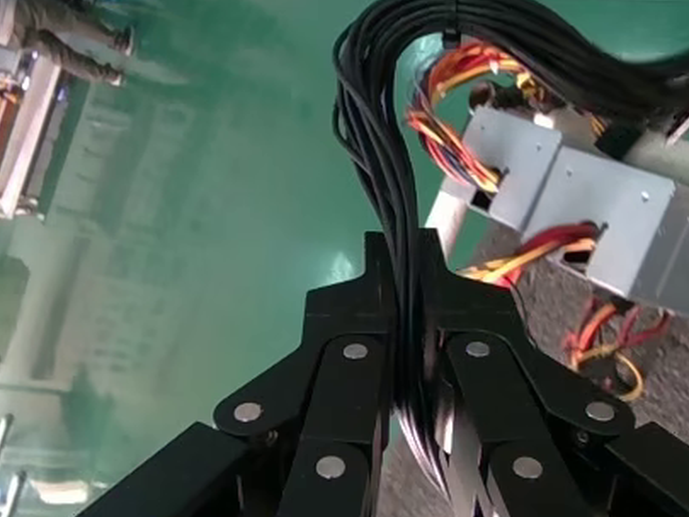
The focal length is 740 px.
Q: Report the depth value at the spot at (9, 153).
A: About 492.5 cm from the camera.
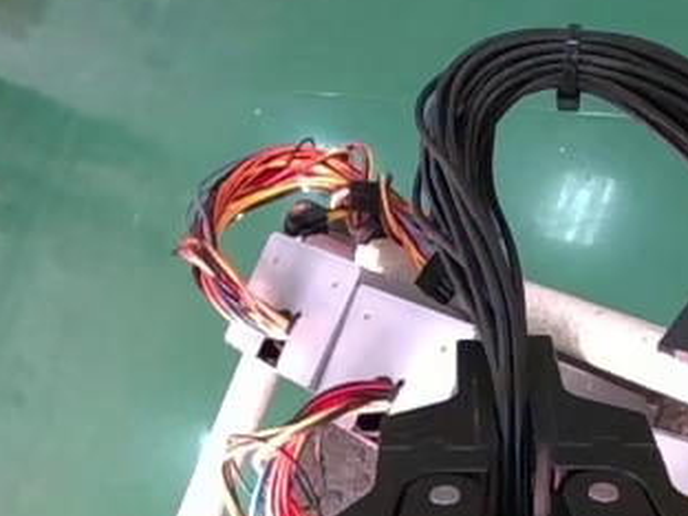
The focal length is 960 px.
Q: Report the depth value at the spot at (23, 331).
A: About 305.1 cm from the camera.
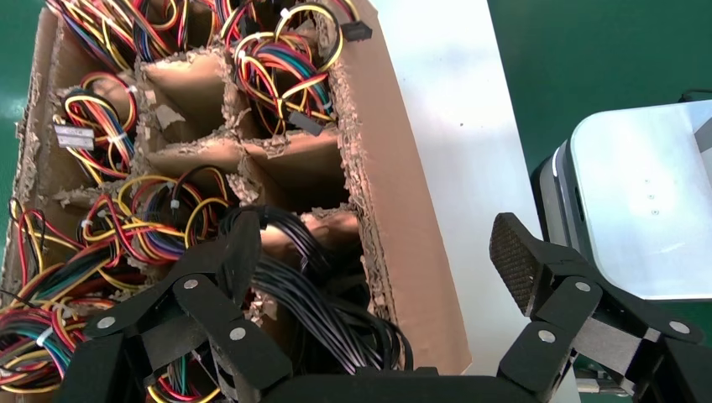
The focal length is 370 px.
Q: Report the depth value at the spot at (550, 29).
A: About 126.3 cm from the camera.
